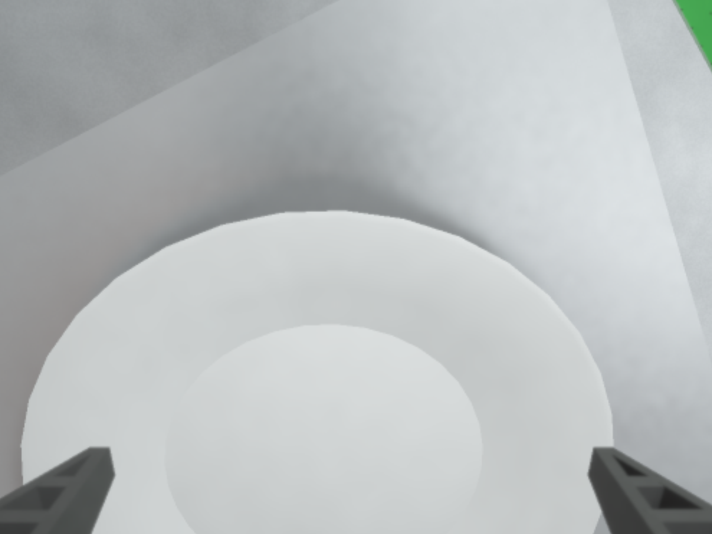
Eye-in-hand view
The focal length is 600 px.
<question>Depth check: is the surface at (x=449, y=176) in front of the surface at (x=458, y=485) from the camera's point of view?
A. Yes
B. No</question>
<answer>A.</answer>
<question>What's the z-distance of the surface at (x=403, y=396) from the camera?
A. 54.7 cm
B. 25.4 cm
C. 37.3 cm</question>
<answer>B.</answer>
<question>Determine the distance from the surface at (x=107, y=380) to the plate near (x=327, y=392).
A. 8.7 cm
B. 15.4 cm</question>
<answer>A.</answer>
